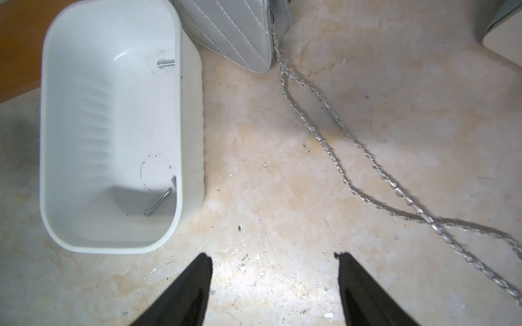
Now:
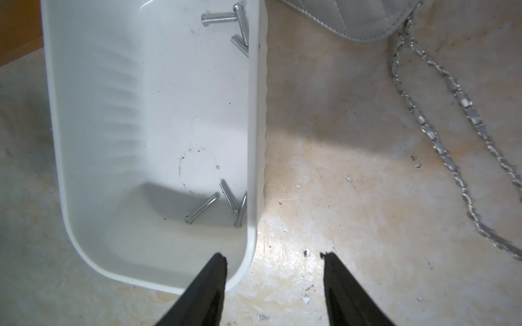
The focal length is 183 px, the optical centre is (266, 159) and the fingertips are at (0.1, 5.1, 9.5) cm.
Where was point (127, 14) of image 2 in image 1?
[104, 62]
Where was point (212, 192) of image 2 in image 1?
[166, 187]
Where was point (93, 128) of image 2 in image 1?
[71, 140]
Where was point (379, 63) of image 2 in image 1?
[276, 86]
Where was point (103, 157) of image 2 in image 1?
[77, 162]
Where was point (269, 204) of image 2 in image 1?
[210, 192]
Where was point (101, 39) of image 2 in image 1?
[83, 79]
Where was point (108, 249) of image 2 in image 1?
[76, 233]
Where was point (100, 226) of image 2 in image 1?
[70, 216]
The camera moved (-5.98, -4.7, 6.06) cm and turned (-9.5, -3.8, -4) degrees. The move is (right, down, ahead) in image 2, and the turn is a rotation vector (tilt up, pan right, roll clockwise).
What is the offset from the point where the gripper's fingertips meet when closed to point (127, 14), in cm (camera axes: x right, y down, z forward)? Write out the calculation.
In image 1: (104, 62)
Lens distortion: small, but non-square pixels can throw off triangulation
Depth ≈ 18.2 cm
Right of the camera ≈ -14.0 cm
Down from the camera ≈ -13.5 cm
From the fingertips = (right, down, depth) - fingertips = (-14.0, -13.5, 18.2) - (0.1, 5.1, 9.5) = (-14.1, -18.6, 8.7) cm
Would closing now pinch that exact spot? no
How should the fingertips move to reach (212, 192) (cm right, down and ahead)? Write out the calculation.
In image 1: (166, 187)
Lens distortion: small
With the camera's turn undone = (166, 187) rotated by (9.5, 3.8, 4) degrees = (181, 150)
Disparity in y = 150 - 192 = -42 px
Pixels from centre = 150 - 159 = -9 px
Depth = (focal length · move down - pixels from centre · move ahead) / disparity = (183 · (-4.7) - (-9) · 6.06) / (-42) = (-860.1 - (-54.54)) / (-42) = -805.56 / (-42) = 19.2 cm
Right of the camera ≈ -5.7 cm
Down from the camera ≈ 3.2 cm
From the fingertips = (right, down, depth) - fingertips = (-5.7, 3.2, 19.2) - (0.1, 5.1, 9.5) = (-5.8, -1.9, 9.7) cm
Would closing now pinch that exact spot? no
